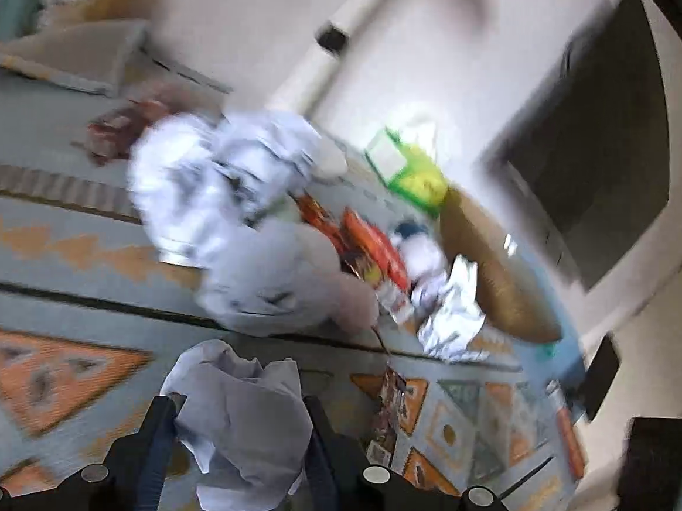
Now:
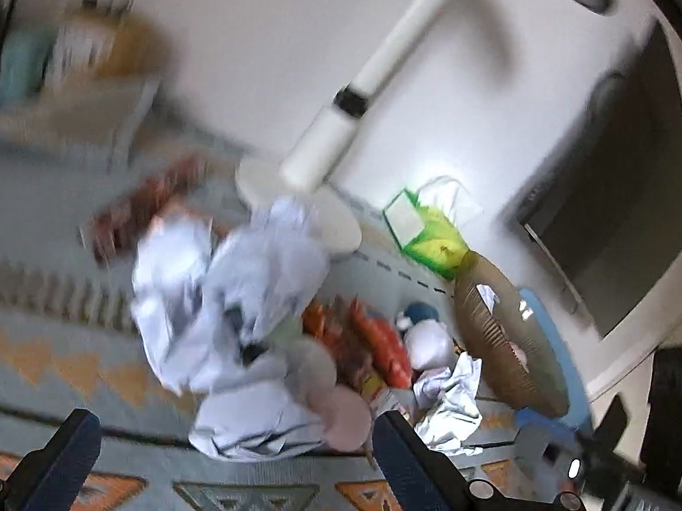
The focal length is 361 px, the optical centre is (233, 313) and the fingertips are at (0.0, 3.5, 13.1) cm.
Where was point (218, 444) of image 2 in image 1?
[232, 297]
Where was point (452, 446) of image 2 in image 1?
[458, 346]
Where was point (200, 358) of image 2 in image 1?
[205, 229]
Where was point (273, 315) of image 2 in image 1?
[278, 185]
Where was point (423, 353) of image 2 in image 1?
[418, 265]
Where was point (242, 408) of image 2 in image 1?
[255, 259]
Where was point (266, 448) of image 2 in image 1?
[281, 303]
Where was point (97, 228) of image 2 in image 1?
[92, 134]
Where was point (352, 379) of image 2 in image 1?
[355, 268]
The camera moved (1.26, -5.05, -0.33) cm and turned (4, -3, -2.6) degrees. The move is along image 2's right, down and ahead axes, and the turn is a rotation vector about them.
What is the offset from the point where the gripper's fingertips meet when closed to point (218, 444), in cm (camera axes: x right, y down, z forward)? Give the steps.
Match in image 1: (232, 297)
Lens distortion: small
Without the rotation = (232, 297) rotated by (-4, 3, 2.6) degrees = (251, 323)
Disparity in y = 323 - 444 = -121 px
Pixels from centre = 323 - 313 = 10 px
Depth = (focal length × move down - pixels from centre × move ahead) / disparity = (361 × (-5.05) - 10 × (-0.33)) / (-121) = (-1823.05 - (-3.3)) / (-121) = -1819.75 / (-121) = 15.0 cm
Right of the camera ≈ -0.7 cm
Down from the camera ≈ 5.7 cm
From the fingertips = (right, down, depth) - fingertips = (-0.7, 5.7, 15.0) - (0.0, 3.5, 13.1) = (-0.7, 2.2, 1.9) cm
Is that point where the fingertips would close? no
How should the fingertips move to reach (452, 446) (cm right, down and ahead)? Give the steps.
Match in image 1: (458, 346)
Lens distortion: too large to triangulate
Estimated depth ≈ 21.7 cm
Right of the camera ≈ 16.1 cm
Down from the camera ≈ 9.8 cm
From the fingertips = (right, down, depth) - fingertips = (16.1, 9.8, 21.7) - (0.0, 3.5, 13.1) = (16.1, 6.3, 8.6) cm
Is that point where the fingertips would close? no
